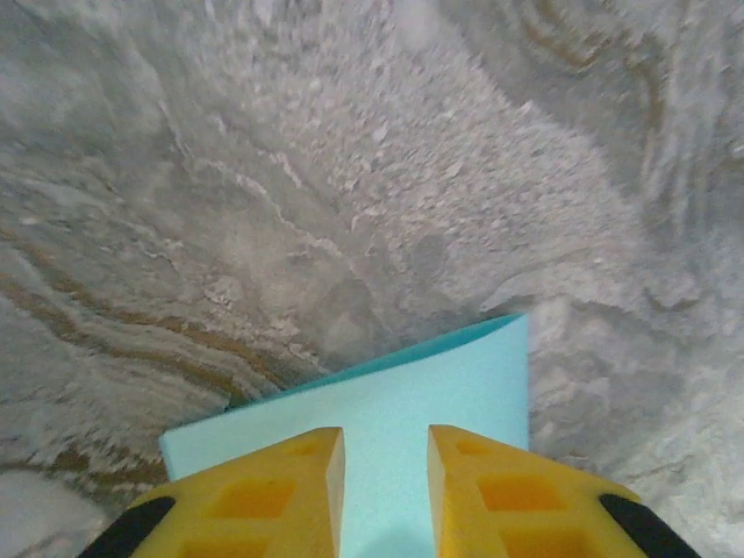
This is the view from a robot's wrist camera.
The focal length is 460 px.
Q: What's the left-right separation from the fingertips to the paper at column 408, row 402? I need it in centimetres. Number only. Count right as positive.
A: 0.6
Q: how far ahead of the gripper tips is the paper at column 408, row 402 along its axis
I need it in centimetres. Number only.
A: 2.5
